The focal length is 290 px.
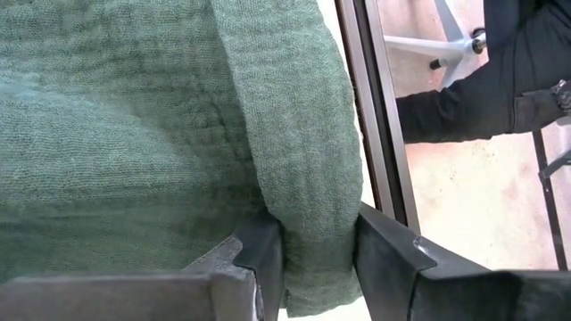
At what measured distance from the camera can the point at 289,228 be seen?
0.276ft

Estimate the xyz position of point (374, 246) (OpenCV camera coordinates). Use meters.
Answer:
(0.023, 0.023, 0.078)

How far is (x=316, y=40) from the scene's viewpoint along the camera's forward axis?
84mm

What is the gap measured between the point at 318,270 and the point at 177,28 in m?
0.094

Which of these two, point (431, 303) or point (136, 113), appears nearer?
point (431, 303)

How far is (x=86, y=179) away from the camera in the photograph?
0.298ft

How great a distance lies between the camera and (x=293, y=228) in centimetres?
8.4

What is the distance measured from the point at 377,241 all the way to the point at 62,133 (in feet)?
0.335

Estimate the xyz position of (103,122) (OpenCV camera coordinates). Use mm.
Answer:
(-63, -14, 97)

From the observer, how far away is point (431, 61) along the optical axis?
981mm

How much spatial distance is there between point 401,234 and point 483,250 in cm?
136.0

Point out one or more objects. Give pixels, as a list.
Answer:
- dark sleeve [482, 94]

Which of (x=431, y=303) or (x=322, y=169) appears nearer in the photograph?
(x=431, y=303)

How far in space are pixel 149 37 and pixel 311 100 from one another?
0.063 metres

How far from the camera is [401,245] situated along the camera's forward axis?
68mm

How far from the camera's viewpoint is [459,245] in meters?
1.108

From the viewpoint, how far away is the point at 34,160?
88 millimetres

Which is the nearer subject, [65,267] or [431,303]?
[431,303]
